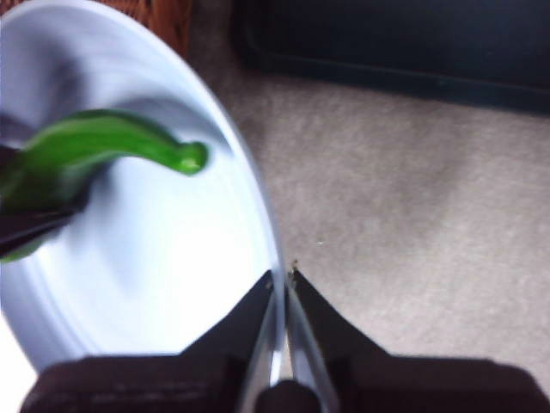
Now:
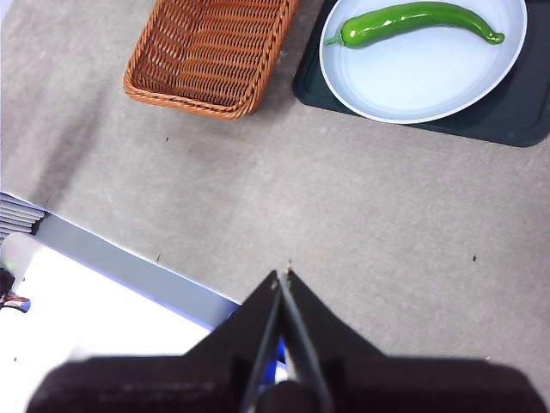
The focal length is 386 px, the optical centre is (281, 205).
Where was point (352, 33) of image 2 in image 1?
out of view
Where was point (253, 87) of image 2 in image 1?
hidden
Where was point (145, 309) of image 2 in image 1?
hidden
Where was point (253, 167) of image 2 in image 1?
hidden
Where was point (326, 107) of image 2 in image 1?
[300, 77]
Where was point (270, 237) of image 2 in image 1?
hidden
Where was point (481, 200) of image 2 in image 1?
out of view
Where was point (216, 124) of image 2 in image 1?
hidden
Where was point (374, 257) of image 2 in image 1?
hidden
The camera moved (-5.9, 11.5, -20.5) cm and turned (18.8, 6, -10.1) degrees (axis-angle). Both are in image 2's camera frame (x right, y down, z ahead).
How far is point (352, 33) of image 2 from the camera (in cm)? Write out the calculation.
Match in image 1: out of view, so can't triangulate
Depth by eye ≈ 42.0 cm
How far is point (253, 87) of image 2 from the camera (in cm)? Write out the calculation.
Match in image 1: hidden, so can't triangulate
Depth by eye ≈ 41.4 cm
